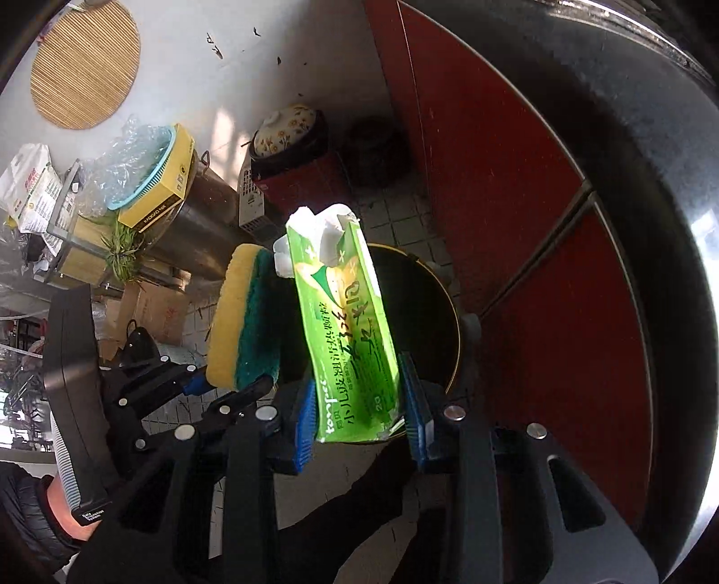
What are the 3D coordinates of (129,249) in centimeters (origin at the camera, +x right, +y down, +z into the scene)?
(-74.5, -14.3, 64.0)

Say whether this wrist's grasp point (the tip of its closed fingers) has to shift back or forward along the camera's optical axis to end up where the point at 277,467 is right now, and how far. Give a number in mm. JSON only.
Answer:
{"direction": "back", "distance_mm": 66}

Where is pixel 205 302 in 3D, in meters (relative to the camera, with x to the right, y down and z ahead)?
(-0.662, 0.035, 1.033)

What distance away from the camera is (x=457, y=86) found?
8.78 inches

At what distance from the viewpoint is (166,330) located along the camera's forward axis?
943mm

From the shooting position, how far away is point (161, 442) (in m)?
0.056

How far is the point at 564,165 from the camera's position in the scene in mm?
118

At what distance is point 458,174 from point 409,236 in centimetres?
49.6

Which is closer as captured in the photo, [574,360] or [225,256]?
[574,360]

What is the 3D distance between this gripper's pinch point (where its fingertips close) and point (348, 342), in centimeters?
1.6

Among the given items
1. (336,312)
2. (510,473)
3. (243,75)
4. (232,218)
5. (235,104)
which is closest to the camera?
(510,473)

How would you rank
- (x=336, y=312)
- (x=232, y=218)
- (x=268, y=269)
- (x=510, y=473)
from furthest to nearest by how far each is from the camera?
(x=232, y=218)
(x=268, y=269)
(x=336, y=312)
(x=510, y=473)

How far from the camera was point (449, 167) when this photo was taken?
0.410 metres

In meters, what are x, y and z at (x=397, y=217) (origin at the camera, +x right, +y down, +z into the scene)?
(0.122, -0.259, 0.900)

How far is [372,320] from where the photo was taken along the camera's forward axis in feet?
0.398

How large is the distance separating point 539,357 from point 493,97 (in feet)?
0.815

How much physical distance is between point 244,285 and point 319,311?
0.071 m

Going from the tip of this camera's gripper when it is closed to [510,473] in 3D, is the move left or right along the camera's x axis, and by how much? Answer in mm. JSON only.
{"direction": "right", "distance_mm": 43}

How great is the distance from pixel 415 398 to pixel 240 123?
3.366 ft

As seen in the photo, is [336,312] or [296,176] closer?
[336,312]

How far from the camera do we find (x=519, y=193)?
199 millimetres

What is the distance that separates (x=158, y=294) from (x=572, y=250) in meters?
1.235

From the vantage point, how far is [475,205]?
34.4cm

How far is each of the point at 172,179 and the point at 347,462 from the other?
987 millimetres

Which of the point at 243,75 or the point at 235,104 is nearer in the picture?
the point at 243,75

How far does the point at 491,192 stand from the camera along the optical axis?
0.266 meters

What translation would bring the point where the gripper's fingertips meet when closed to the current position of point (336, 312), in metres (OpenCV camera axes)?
(-0.013, -0.027, 0.005)
